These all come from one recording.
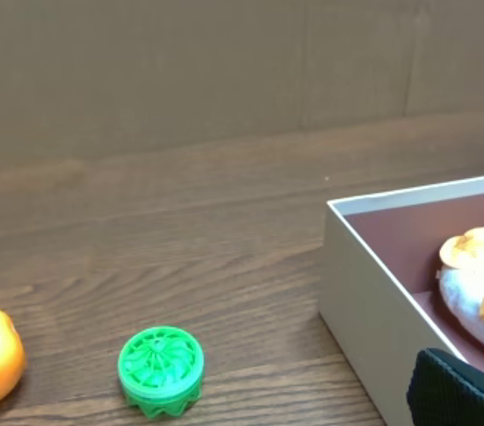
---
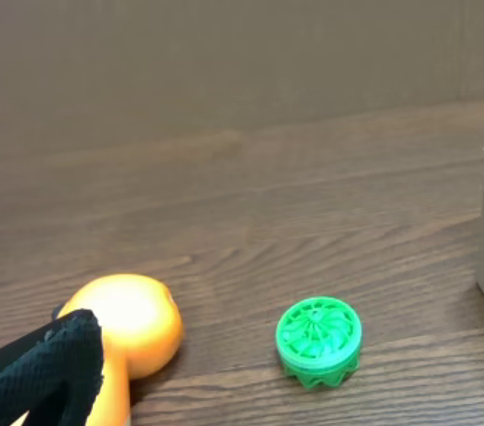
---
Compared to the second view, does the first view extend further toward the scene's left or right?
Right
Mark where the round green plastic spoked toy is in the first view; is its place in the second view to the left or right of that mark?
Right
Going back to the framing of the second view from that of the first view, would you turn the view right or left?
Left
